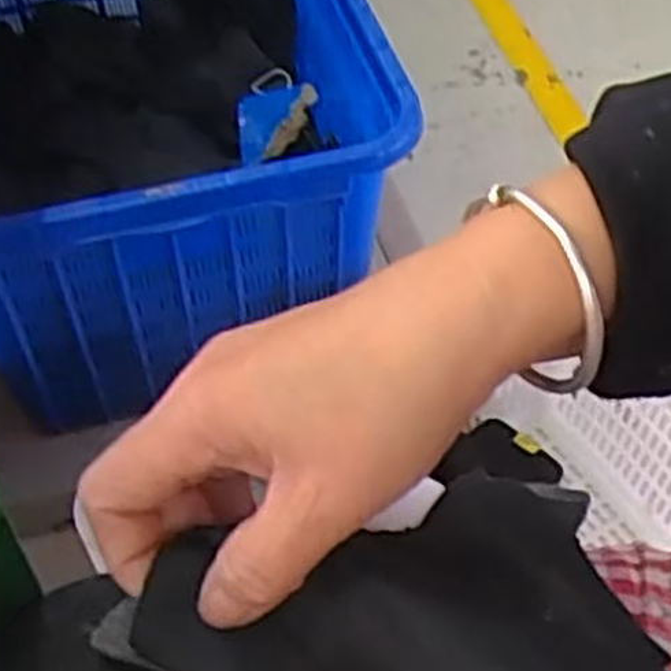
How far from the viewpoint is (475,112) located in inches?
63.38

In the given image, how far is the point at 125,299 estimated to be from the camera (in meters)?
1.056

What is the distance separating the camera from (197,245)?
3.379ft

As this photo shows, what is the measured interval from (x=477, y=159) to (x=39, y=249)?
2.465ft

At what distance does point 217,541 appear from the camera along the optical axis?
318 mm

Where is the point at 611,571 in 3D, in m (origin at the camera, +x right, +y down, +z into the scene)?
(0.102, 0.087, 0.384)

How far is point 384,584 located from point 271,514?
0.139ft

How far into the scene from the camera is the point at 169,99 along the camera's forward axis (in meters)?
1.432

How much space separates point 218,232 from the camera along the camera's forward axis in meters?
1.028

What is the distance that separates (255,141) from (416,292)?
3.561 ft

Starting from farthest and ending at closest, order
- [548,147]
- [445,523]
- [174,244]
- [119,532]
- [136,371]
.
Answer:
1. [548,147]
2. [136,371]
3. [174,244]
4. [445,523]
5. [119,532]

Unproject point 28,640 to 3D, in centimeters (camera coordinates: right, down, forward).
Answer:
(-9.7, 9.6, 33.4)

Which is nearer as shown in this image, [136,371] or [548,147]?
[136,371]

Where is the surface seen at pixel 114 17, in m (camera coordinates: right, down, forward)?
(-0.327, -0.472, 1.576)

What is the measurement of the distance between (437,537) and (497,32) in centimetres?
150.1

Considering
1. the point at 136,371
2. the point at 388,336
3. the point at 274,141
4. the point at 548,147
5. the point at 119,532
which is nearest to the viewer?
the point at 388,336

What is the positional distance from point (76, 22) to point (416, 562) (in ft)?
4.486

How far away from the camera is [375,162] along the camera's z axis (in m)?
0.970

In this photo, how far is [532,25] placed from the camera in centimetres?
172.7

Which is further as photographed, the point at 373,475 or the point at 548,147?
the point at 548,147

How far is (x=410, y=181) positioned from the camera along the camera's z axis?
1.428 metres

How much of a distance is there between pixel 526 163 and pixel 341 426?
129.3 cm

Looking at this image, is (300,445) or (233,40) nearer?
(300,445)
